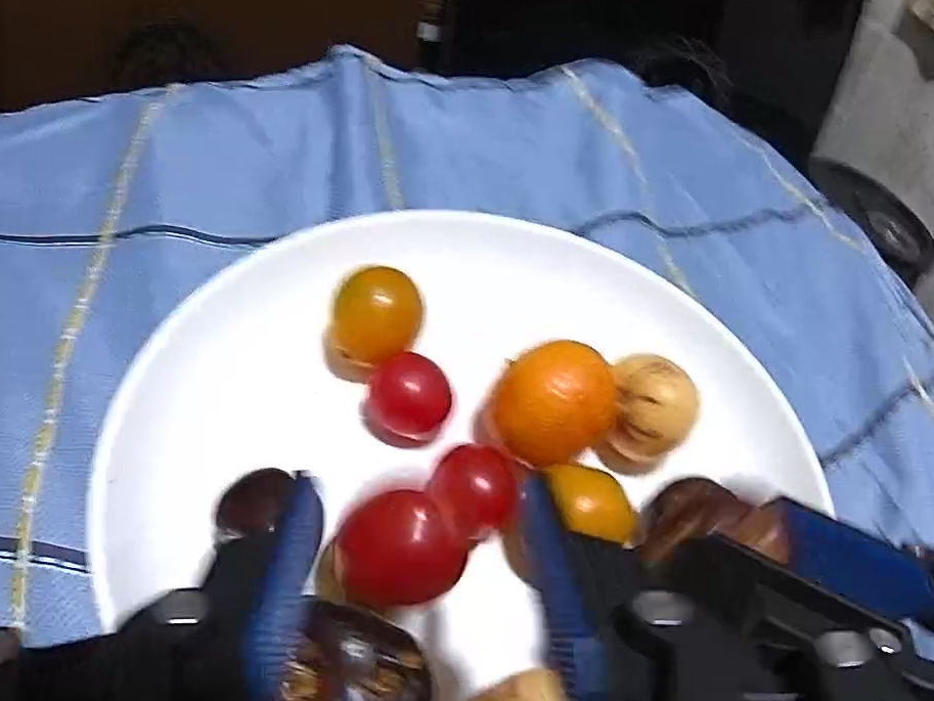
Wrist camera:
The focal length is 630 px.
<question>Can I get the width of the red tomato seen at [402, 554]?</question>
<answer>36mm, roughly.</answer>
